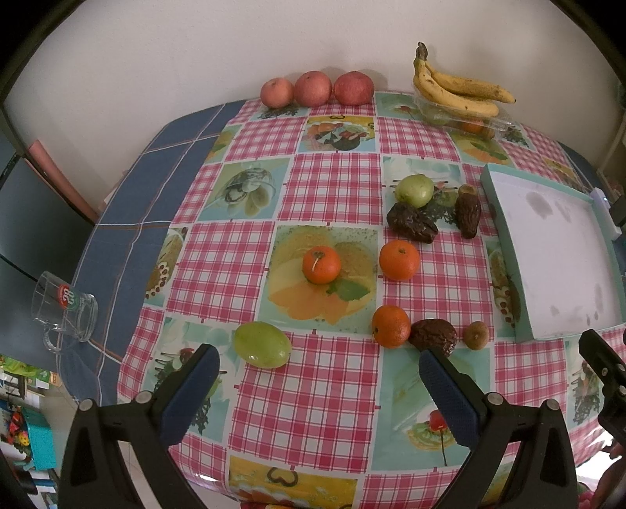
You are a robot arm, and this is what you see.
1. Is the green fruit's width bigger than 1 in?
yes
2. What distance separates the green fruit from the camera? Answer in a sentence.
In camera coordinates, the green fruit has a depth of 7.4 in.
